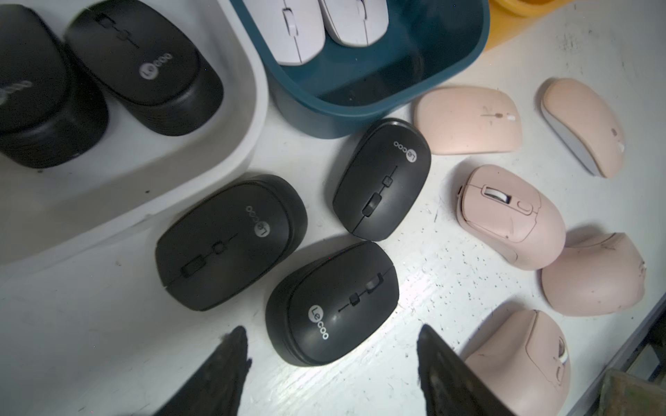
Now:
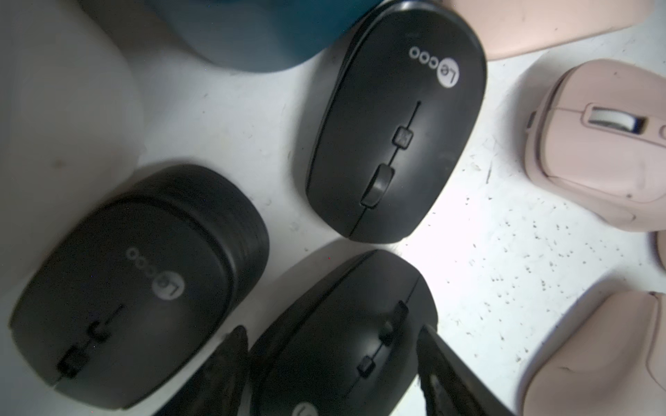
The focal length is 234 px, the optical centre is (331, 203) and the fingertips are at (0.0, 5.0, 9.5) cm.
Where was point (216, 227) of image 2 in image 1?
[288, 206]
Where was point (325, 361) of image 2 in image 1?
[335, 286]
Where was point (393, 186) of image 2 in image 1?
[379, 206]
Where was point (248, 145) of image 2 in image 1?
[302, 172]
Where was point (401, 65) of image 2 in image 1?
[389, 148]
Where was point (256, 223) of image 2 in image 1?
[303, 214]
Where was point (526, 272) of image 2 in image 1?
[458, 284]
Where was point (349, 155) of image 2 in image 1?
[359, 185]
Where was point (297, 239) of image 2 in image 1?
[320, 232]
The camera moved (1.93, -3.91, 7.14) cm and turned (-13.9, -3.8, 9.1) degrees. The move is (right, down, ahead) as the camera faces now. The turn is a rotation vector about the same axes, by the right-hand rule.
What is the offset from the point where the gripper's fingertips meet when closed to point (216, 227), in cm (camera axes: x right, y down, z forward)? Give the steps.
Same point in image 1: (288, 206)
Lens distortion: small
Corrected for the turn = (288, 206) rotated by (13.9, 3.8, -9.1) degrees = (300, 154)
Parallax in x = 300 − 216 = 84 px
Pixels from centre = 300 − 331 = -31 px
Depth = (focal length × move right − pixels from centre × move ahead) ÷ parallax = (234 × 1.93 − (-31) × 7.14) ÷ 84 = (451.62 − (-221.34)) ÷ 84 = 672.96 ÷ 84 = 8.0 cm
Right of the camera = (x − centre x) × depth ÷ focal length = (216 − 331) × 8.0 ÷ 234 = -3.9 cm
Down from the camera = (y − centre y) × depth ÷ focal length = (227 − 203) × 8.0 ÷ 234 = 0.8 cm
Offset = (right, down, depth) − fingertips = (-3.9, 0.8, 8.0) − (0.0, 5.0, 9.5) = (-3.9, -4.2, -1.5) cm
Between the fingers? no
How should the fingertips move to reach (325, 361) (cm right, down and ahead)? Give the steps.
Same point in image 1: (335, 286)
Lens distortion: small
Corrected for the turn = (335, 286) rotated by (13.9, 3.8, -9.1) degrees = (358, 224)
Parallax in y = 224 − 361 = -137 px
Pixels from centre = 224 − 203 = 21 px
Depth = (focal length × move down − pixels from centre × move ahead) ÷ parallax = (234 × (-3.91) − 21 × 7.14) ÷ (-137) = (-914.94 − 149.94) ÷ (-137) = -1064.88 ÷ (-137) = 7.8 cm
Right of the camera ≈ -0.2 cm
Down from the camera ≈ 4.9 cm
Offset = (right, down, depth) − fingertips = (-0.2, 4.9, 7.8) − (0.0, 5.0, 9.5) = (-0.2, -0.1, -1.7) cm
Between the fingers? yes
